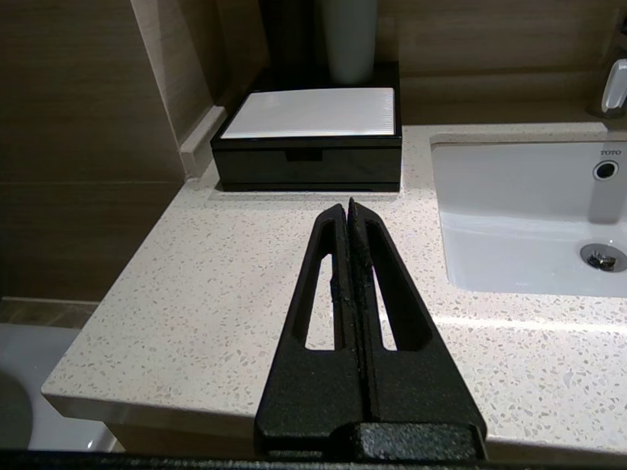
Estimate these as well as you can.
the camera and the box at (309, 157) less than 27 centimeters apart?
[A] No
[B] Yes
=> A
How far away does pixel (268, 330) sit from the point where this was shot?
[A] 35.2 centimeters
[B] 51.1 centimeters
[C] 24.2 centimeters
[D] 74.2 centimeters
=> A
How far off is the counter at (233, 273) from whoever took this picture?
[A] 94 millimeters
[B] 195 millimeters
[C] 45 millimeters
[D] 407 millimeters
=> D
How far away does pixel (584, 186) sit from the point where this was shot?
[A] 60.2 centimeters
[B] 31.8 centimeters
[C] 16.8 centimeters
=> A
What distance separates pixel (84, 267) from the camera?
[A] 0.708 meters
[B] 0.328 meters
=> A
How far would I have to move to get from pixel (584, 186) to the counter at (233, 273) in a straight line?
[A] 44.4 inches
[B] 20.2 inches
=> B
